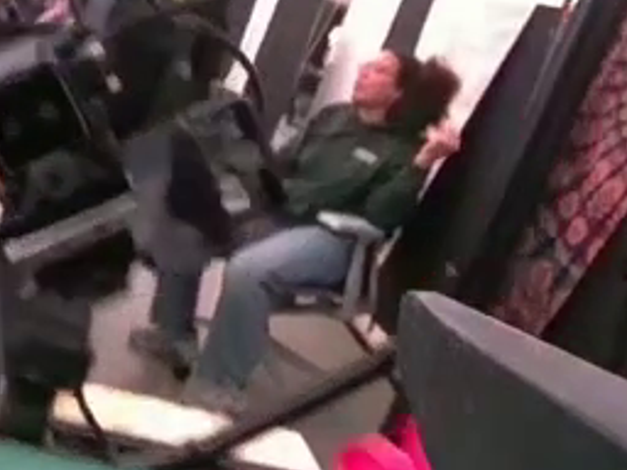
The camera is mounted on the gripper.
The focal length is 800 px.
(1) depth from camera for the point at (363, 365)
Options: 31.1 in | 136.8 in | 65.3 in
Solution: 31.1 in
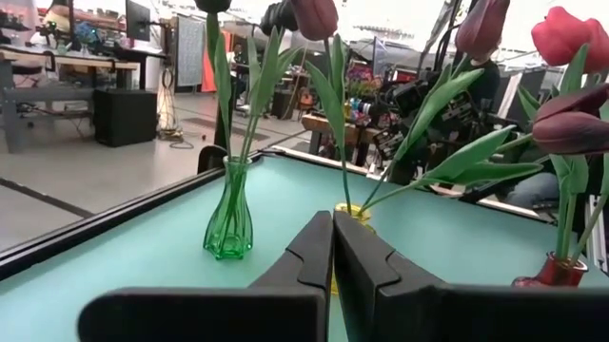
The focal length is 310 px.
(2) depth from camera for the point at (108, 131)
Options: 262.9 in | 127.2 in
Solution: 127.2 in
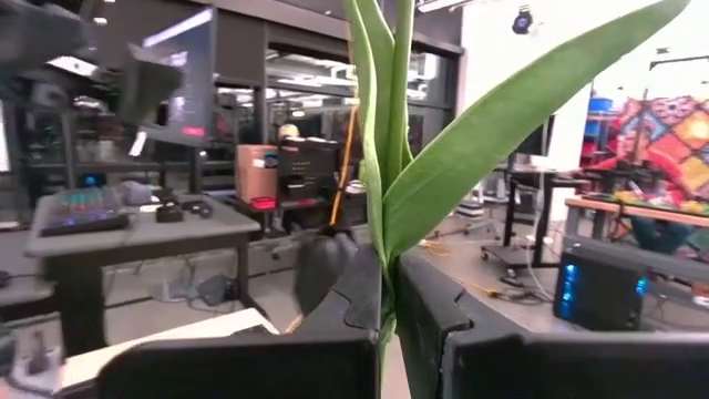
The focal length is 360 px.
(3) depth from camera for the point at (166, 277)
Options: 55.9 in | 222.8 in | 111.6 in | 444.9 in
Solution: 111.6 in
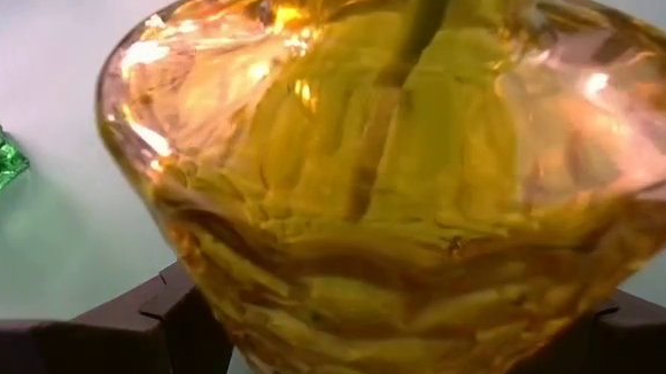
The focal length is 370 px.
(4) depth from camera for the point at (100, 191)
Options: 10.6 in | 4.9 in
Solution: 4.9 in
